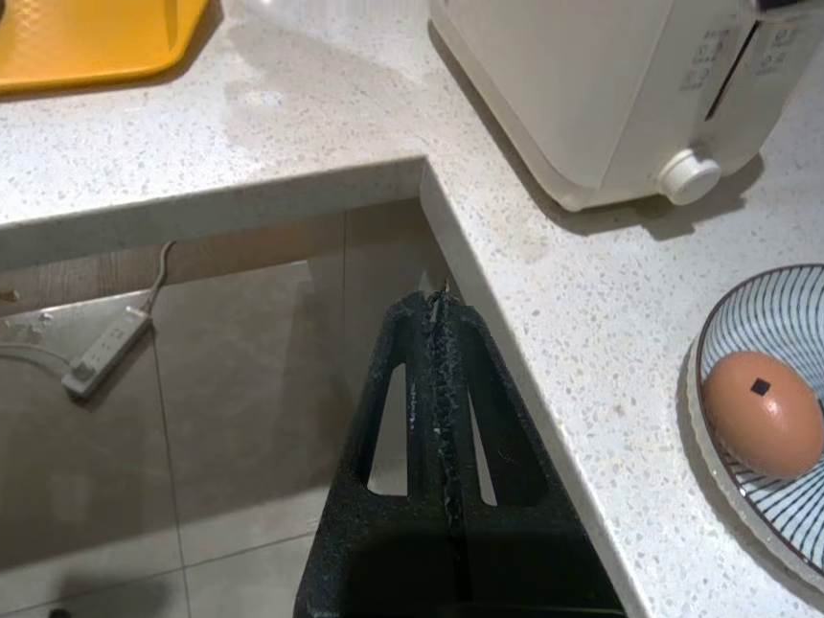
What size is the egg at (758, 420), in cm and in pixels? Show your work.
Actual size ≈ 4.2 cm
Opposite edges: (727, 452), (801, 378)
Apparent size = √((801 − 727)² + (452 − 378)²) = 105 px
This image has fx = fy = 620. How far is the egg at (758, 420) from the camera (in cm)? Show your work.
Depth = focal length × actual size ÷ apparent size = 620 × 4.2 ÷ 105 = 24.8 cm
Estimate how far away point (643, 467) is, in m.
0.285
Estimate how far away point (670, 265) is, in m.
0.352
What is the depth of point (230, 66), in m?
0.424
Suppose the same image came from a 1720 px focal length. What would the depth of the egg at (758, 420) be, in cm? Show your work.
Depth = focal length × actual size ÷ apparent size = 1720 × 4.2 ÷ 105 = 68.8 cm
